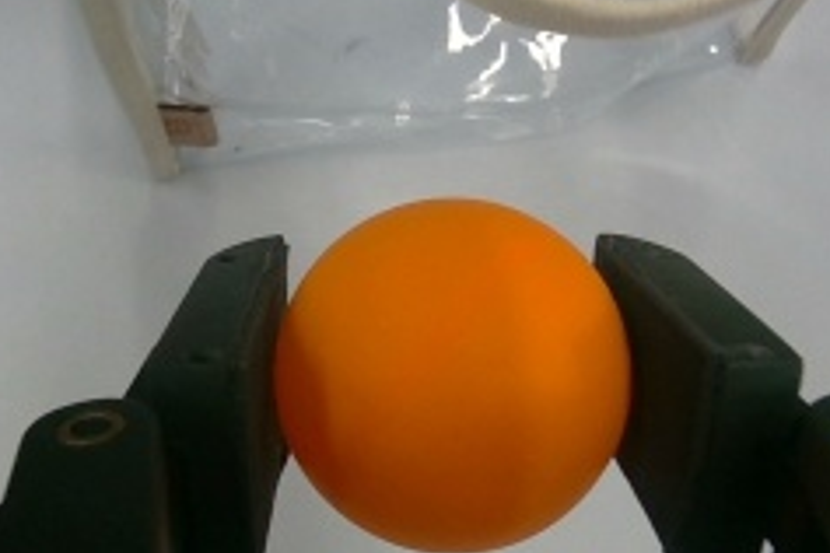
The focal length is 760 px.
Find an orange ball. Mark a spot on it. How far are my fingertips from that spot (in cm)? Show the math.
Where the fingertips would meet: at (447, 358), depth ≈ 11.2 cm
Orange ball: at (450, 372), depth ≈ 8.4 cm
Forward = object depth − fingertip depth = 8.4 − 11.2 = -2.8 cm
Right of the fingertips ≈ -0.2 cm
Down from the fingertips ≈ 0.0 cm
Distance = √(forward² + right² + down²) = √((-2.8)² + (-0.2)² + 0.0²) = 2.8 cm
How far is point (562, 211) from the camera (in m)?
0.305
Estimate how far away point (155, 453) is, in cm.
7.0
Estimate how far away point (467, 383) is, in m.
0.083
